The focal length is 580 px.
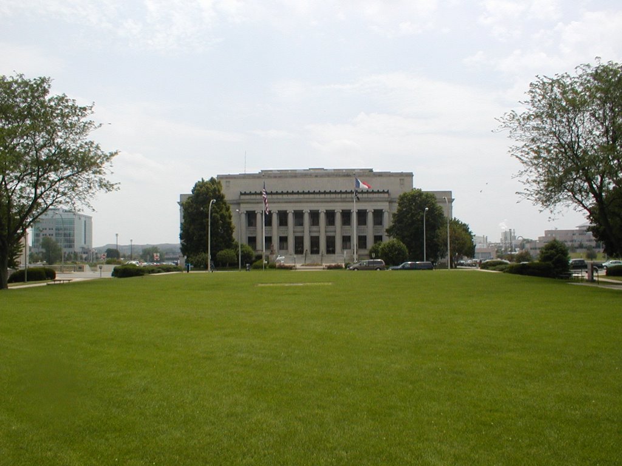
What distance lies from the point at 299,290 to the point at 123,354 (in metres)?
18.9

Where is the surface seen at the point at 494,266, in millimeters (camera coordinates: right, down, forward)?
(21466, 3938, 68312)

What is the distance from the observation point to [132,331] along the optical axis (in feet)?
48.7

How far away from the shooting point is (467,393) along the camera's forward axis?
8.72 metres

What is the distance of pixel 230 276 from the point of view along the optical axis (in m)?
50.6

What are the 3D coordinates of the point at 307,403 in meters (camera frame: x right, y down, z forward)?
(-0.05, 2.41, 8.24)

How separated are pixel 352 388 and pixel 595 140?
32186 mm

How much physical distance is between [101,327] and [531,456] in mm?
12334

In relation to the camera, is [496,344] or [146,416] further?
[496,344]

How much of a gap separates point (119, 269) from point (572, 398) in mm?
54959

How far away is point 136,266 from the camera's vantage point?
195 ft

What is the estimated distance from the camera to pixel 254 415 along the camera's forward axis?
7.74m

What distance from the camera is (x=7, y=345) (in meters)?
12.9

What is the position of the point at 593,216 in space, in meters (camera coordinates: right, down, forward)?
(18.90, -1.12, 39.09)

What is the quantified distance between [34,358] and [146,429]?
491cm

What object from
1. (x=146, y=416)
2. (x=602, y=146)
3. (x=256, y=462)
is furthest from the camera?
(x=602, y=146)

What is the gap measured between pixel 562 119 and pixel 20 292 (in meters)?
33.9

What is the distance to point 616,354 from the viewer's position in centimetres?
1169

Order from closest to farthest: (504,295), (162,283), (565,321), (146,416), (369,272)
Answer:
(146,416)
(565,321)
(504,295)
(162,283)
(369,272)

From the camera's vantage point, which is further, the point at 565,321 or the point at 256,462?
the point at 565,321

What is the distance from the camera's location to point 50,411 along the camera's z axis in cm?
787

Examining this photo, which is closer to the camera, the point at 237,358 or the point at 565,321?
the point at 237,358

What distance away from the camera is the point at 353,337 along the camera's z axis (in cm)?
1380
